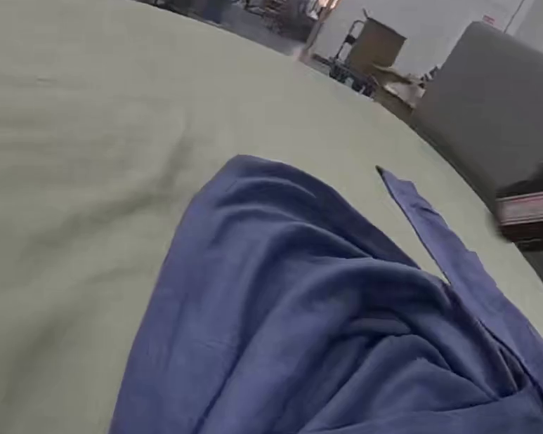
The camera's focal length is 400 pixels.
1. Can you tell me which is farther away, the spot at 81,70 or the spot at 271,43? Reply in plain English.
The more distant is the spot at 271,43.
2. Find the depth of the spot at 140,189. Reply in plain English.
Somewhere near 26.4 cm.
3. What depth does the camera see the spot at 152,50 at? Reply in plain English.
Somewhere near 60.8 cm.
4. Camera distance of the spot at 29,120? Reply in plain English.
27.6 cm from the camera.
